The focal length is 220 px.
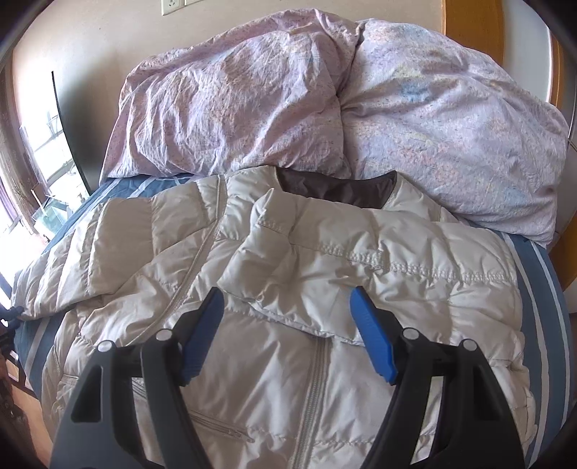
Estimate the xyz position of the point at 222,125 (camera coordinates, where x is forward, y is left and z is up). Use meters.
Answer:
(0.322, 0.107, 0.181)

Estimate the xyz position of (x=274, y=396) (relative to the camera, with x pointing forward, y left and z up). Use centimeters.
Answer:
(13.2, 1.0, -11.9)

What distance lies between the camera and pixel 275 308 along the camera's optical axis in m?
0.194

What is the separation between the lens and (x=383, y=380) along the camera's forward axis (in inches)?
5.12

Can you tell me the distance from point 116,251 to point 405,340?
304 millimetres

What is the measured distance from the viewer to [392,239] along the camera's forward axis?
22.4 centimetres

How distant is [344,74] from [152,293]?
0.439 metres

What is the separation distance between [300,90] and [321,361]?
35.2 centimetres

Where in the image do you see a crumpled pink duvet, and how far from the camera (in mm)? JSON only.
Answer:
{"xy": [343, 108], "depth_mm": 340}

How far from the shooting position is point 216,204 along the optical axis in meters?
0.305

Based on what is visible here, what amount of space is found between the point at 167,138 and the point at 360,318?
1.425 feet

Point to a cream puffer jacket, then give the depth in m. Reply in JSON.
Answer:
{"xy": [289, 296], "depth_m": 0.205}

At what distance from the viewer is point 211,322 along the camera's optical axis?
3.69 inches

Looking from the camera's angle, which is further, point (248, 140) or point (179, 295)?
point (248, 140)

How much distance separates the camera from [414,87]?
24.8 centimetres

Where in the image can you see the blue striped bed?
(545, 289)

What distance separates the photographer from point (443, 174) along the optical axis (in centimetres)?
27.9

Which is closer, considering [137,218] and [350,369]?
[350,369]

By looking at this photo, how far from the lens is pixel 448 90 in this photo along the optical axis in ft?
0.729

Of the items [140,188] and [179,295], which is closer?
[179,295]
